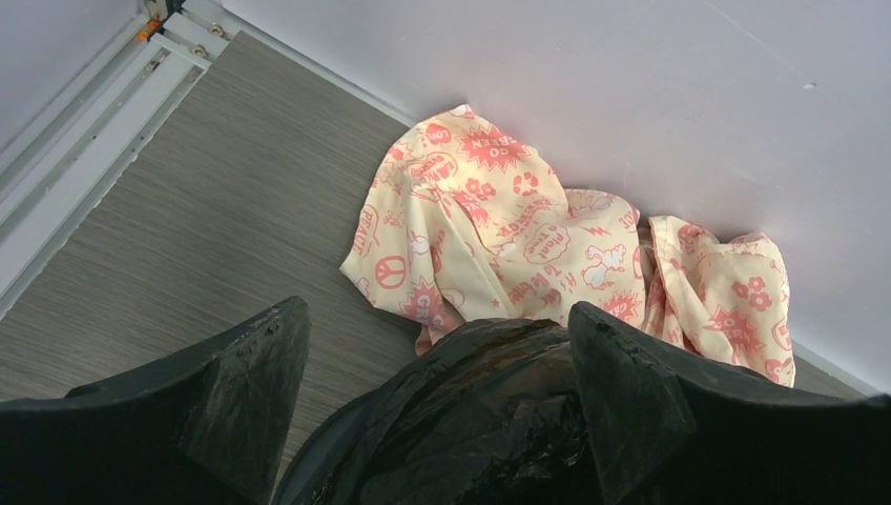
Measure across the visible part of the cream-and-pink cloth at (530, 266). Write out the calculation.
True size ≈ 41.0 cm
Endpoints: (368, 196), (792, 381)
Size in the image = sqrt((792 - 368)^2 + (381 - 196)^2) = 463 px
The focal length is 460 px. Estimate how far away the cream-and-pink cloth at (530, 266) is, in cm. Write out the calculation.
Distance = focal length * true size / size in the image = 460 * 41.0 / 463 = 40.7 cm
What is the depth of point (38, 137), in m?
0.354
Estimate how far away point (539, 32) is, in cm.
34.6
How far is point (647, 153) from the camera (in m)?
0.417
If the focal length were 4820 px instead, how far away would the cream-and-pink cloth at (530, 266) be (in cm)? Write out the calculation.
Distance = focal length * true size / size in the image = 4820 * 41.0 / 463 = 426.8 cm
